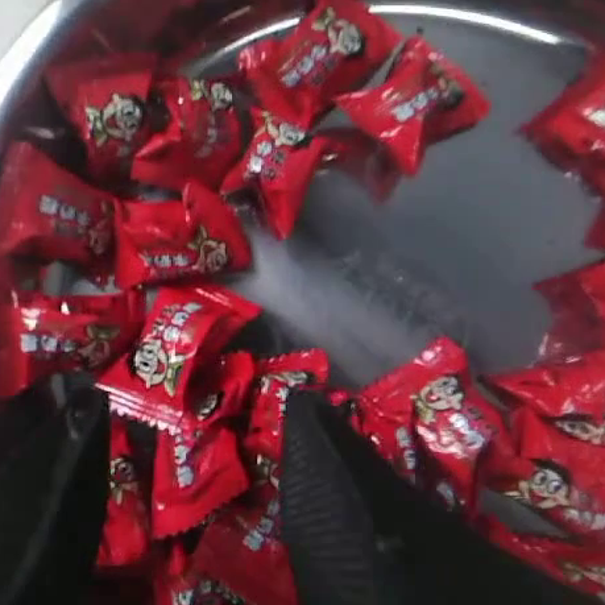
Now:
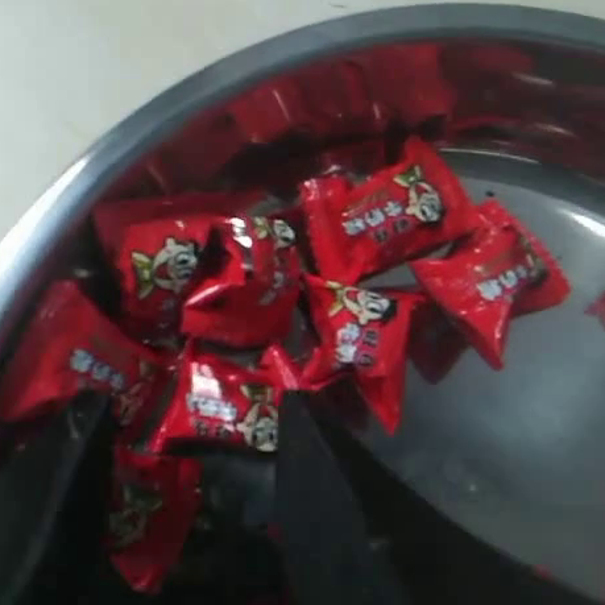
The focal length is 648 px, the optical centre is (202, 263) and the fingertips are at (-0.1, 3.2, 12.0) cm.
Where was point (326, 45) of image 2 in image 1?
out of view
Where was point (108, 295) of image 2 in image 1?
[69, 147]
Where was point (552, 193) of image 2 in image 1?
[484, 25]
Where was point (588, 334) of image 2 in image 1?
[511, 149]
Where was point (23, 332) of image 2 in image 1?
out of view
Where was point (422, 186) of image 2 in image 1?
[339, 25]
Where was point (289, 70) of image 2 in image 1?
out of view
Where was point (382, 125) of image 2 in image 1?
out of view
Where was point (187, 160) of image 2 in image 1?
[126, 21]
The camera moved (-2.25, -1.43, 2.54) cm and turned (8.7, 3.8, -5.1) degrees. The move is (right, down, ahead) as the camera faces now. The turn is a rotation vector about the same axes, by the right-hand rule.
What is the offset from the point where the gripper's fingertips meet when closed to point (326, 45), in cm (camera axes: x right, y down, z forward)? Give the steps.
Match in image 1: out of view, so can't triangulate
Estimated depth ≈ 14.2 cm
Right of the camera = (x - centre x) × depth / focal length = (326 - 202) × 14.2 / 648 = 2.7 cm
Down from the camera = (y - centre y) × depth / focal length = (45 - 263) × 14.2 / 648 = -4.8 cm
Offset = (right, down, depth) - fingertips = (2.7, -4.8, 14.2) - (-0.1, 3.2, 12.0) = (2.8, -8.0, 2.2) cm
Between the fingers? no
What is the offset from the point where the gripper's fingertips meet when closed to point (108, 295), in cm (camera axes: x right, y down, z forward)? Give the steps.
Match in image 1: (69, 147)
Lens distortion: small
With the camera's turn undone = (69, 147) rotated by (-8.7, -3.8, 5.1) degrees = (33, 232)
Parallax in x = 33 - 108 = -75 px
Pixels from centre = 33 - 202 = -169 px
Depth = (focal length × move right - pixels from centre × move ahead) / parallax = (648 × (-2.25) - (-169) × 2.54) / (-75) = (-1458 - (-429.26)) / (-75) = -1028.74 / (-75) = 13.7 cm
Right of the camera = (x - centre x) × depth / focal length = (108 - 202) × 13.7 / 648 = -2.0 cm
Down from the camera = (y - centre y) × depth / focal length = (295 - 263) × 13.7 / 648 = 0.7 cm
Offset = (right, down, depth) - fingertips = (-2.0, 0.7, 13.7) - (-0.1, 3.2, 12.0) = (-1.9, -2.5, 1.7) cm
Between the fingers? no
